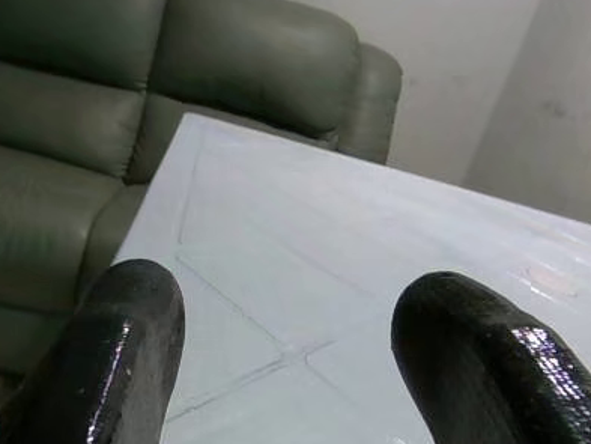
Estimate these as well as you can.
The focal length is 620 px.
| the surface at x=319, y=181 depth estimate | 71.1 cm |
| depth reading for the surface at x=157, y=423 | 8.2 cm |
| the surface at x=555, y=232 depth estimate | 84.1 cm |
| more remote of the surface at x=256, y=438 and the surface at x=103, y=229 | The surface at x=103, y=229 |
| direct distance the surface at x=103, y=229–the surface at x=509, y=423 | 110.5 cm |
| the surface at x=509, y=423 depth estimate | 6.9 cm |
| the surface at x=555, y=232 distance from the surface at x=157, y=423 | 84.2 cm |
